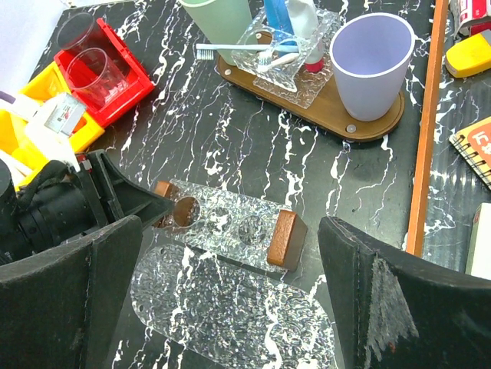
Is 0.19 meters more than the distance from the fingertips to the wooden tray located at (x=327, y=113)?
No.
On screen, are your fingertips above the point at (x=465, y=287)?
Yes.
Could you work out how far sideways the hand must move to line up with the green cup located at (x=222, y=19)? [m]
Left 0.016 meters.
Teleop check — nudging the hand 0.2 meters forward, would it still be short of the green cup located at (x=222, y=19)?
Yes.
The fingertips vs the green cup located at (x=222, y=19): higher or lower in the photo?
Lower.
